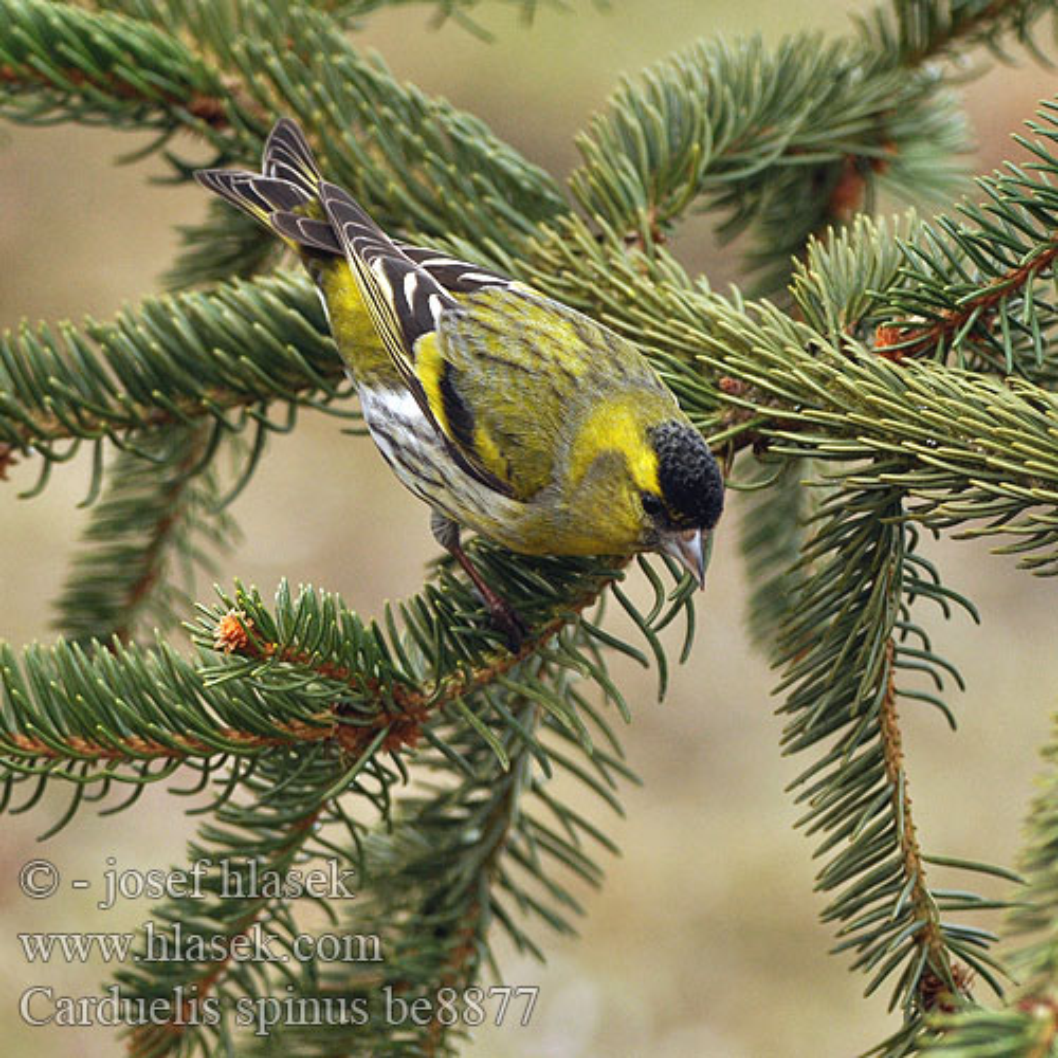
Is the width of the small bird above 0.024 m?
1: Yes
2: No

1: Yes

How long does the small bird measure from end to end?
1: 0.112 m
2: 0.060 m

1: 0.112 m

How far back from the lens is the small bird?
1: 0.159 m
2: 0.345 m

2: 0.345 m

